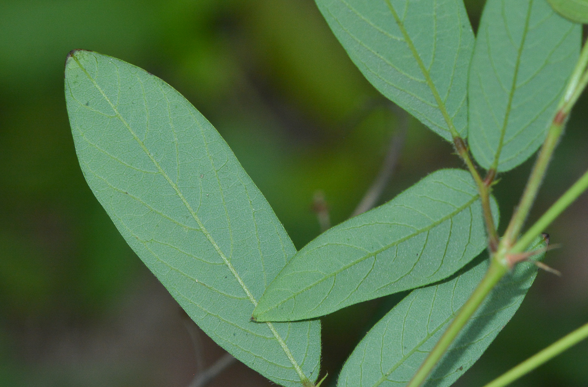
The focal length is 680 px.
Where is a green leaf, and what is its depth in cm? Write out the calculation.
Pixel: (383, 250)
Endpoints: (254, 312), (492, 201)
Apparent size = sqrt((492 - 254)**2 + (312 - 201)**2) = 263 px
Actual size ~ 3.2 cm
Distance from the camera = focal length * actual size / apparent size = 680 * 3.2 / 263 = 8.3 cm
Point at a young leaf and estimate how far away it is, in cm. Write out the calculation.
Pixel: (188, 210)
Endpoints: (77, 51), (308, 384)
Apparent size = sqrt((308 - 77)**2 + (384 - 51)**2) = 405 px
Actual size ~ 5.0 cm
Distance from the camera = focal length * actual size / apparent size = 680 * 5.0 / 405 = 8.4 cm
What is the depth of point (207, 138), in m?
0.08
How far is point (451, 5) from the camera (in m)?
0.08
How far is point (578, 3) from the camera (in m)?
0.07
